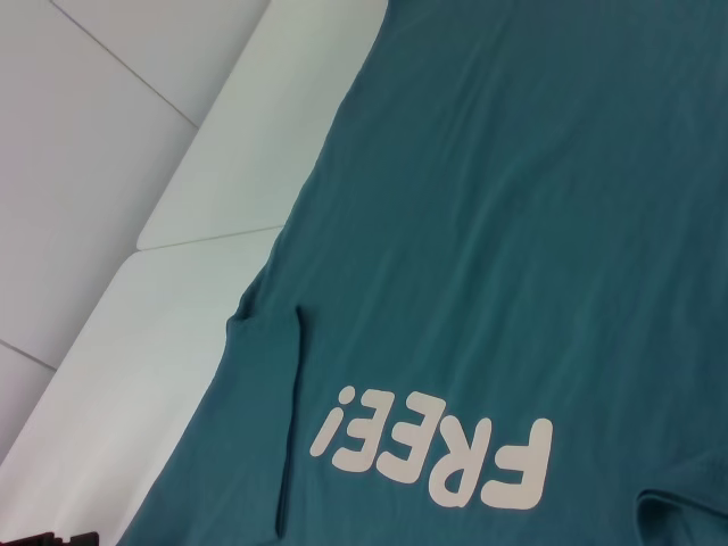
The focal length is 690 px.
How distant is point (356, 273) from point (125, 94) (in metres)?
0.539

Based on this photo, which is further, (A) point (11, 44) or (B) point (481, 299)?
(A) point (11, 44)

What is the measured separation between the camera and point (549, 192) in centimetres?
43.8

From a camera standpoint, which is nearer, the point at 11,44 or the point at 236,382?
the point at 236,382

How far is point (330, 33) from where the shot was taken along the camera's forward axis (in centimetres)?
83.6

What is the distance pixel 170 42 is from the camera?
945 mm

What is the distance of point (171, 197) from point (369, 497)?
60.1cm

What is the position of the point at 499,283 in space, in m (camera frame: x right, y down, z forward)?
(0.079, 0.005, 0.423)

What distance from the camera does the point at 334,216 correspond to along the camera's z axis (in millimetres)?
594

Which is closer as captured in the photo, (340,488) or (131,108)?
(340,488)

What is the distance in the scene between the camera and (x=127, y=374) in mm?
696

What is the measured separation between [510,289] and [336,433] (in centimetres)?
14.6

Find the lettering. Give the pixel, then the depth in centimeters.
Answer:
(452, 464), 37.5 centimeters

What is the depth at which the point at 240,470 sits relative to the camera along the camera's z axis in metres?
0.486

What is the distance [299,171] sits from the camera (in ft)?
2.276

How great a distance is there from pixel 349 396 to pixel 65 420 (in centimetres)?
42.1

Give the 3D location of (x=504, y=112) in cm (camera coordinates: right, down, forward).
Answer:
(10.0, -12.2, 51.6)

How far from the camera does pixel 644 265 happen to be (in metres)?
0.363
